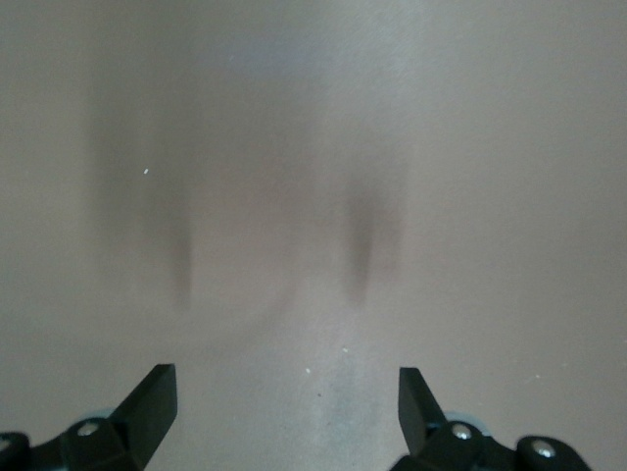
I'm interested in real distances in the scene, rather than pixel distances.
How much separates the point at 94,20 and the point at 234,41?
6.5 cm

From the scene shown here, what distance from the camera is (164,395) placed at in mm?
138

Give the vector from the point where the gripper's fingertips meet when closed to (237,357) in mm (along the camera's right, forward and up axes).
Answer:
(-29, 30, -2)

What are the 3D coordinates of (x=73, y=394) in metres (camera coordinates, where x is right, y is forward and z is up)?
(-0.124, 0.192, -0.081)

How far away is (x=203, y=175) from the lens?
0.18m

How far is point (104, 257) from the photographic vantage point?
186 mm

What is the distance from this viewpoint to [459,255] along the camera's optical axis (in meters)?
0.19

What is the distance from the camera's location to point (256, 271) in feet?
0.62

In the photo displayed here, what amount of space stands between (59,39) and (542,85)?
0.23m

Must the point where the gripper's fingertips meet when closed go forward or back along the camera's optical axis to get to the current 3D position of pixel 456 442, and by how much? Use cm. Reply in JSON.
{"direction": "back", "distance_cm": 6.4}

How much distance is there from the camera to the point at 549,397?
8.02 inches

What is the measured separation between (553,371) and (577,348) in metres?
0.02

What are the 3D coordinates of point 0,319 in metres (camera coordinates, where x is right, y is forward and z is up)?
(-0.156, 0.186, -0.041)

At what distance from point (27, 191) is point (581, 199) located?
0.28 meters

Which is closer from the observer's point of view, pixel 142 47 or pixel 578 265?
pixel 142 47

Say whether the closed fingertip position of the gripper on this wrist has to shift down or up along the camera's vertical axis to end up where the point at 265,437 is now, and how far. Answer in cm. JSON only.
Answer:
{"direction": "down", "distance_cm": 4.6}

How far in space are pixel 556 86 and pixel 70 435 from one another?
24.2 centimetres

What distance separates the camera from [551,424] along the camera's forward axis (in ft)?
0.67

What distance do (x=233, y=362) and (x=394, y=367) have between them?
83mm

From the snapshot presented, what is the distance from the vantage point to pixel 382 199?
189 millimetres

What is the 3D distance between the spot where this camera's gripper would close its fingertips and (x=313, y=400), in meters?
0.04

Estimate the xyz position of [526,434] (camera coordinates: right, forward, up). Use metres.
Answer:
(0.115, 0.205, -0.108)

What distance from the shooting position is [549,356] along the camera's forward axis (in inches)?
7.93

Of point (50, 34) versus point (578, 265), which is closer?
point (50, 34)
